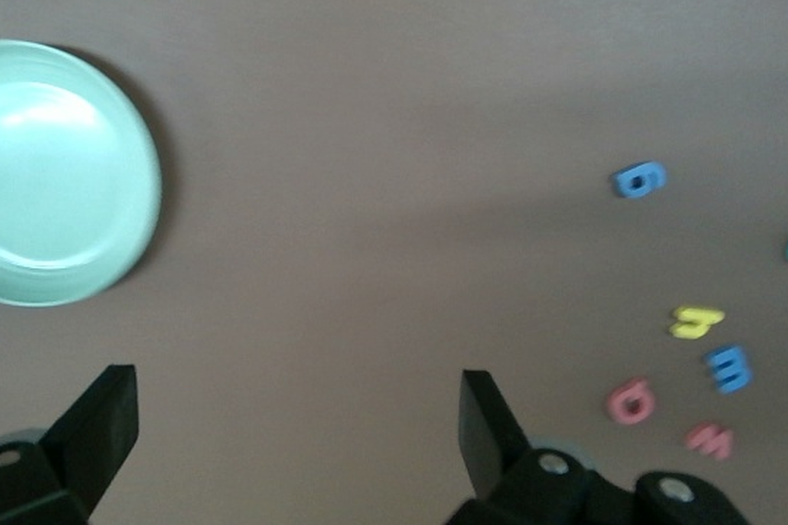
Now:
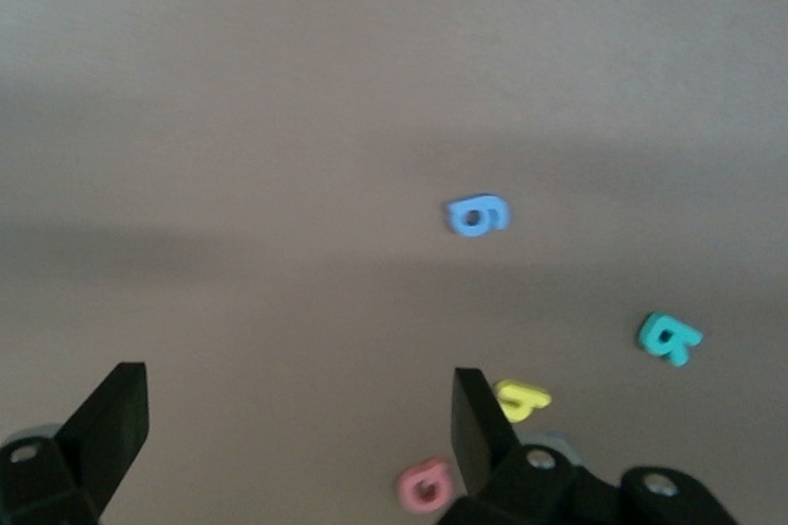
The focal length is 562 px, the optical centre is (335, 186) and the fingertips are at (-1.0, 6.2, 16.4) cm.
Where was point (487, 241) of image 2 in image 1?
[650, 198]
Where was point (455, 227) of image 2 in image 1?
[623, 192]
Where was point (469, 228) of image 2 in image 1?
[635, 191]
